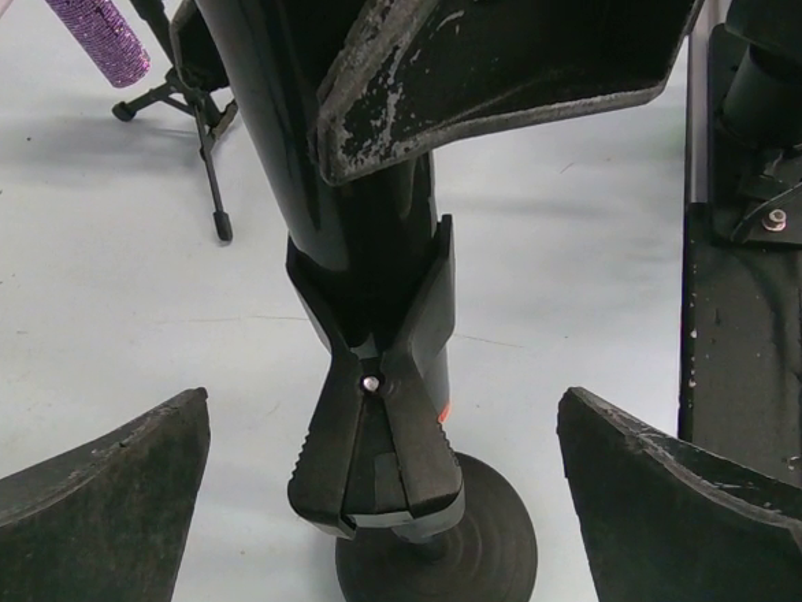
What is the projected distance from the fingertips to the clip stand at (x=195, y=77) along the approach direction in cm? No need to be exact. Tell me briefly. Around 3 cm forward.
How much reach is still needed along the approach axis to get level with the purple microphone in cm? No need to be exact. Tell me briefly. Around 36 cm forward.
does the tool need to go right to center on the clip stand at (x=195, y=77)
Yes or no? no
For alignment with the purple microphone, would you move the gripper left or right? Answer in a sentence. I'd say left.
